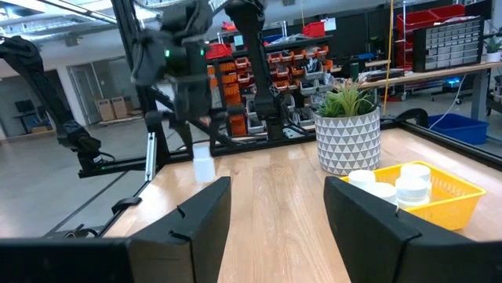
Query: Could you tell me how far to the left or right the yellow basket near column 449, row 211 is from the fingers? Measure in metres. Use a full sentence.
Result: With respect to the gripper tips, the lateral displacement of the yellow basket near column 449, row 211 is 0.231 m to the right.
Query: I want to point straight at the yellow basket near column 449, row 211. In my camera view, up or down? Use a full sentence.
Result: To aim directly at the yellow basket near column 449, row 211, the end effector must shift, in its own camera frame, down.
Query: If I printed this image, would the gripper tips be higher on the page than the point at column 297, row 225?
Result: Yep.
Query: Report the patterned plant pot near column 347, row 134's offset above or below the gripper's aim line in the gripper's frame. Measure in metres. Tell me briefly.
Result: Shift 0.105 m down.
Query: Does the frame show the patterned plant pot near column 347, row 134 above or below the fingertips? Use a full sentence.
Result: In the frame, the patterned plant pot near column 347, row 134 is above the fingertips.
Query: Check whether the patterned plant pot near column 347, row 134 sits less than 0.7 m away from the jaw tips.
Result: Yep
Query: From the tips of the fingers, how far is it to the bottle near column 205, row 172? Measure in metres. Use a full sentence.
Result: The distance separating the bottle near column 205, row 172 from the fingertips is 0.442 m.
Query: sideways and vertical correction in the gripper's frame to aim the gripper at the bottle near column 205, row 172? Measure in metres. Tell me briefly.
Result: Shift 0.114 m to the left and 0.191 m down.
